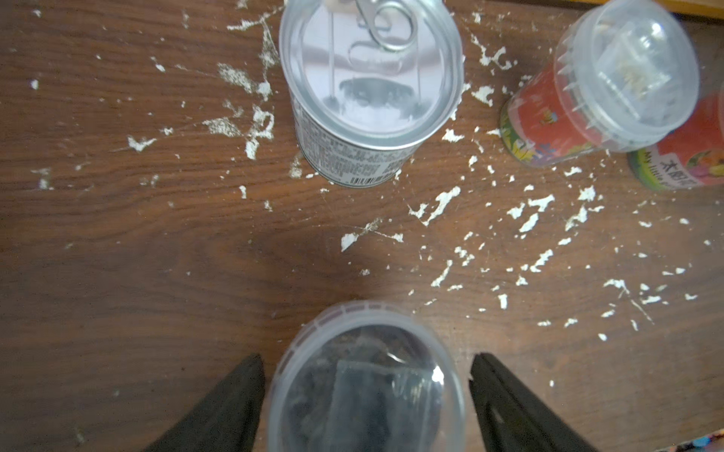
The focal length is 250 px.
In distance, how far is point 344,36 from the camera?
102mm

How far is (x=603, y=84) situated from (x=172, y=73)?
22.3 centimetres

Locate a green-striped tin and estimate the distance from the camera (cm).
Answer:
(368,86), 10.2 cm

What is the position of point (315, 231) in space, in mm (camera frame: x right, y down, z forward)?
(-29, 5, 150)

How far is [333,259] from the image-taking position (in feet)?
0.493

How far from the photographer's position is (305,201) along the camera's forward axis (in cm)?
15.1

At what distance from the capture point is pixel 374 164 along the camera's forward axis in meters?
0.119

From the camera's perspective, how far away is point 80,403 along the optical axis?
121 millimetres

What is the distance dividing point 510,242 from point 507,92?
0.337 ft

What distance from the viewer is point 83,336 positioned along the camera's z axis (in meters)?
0.124

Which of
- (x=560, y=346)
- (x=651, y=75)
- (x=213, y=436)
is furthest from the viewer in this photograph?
(x=560, y=346)

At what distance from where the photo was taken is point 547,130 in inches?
5.77

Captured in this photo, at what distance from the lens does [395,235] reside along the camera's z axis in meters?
0.159

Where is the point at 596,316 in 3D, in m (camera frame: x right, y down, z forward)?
(0.164, 0.063, 0.180)

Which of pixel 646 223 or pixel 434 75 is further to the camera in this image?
pixel 646 223

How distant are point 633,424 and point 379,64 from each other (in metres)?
0.275

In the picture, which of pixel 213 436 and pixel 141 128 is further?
pixel 141 128

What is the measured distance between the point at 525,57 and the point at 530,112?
0.071 meters
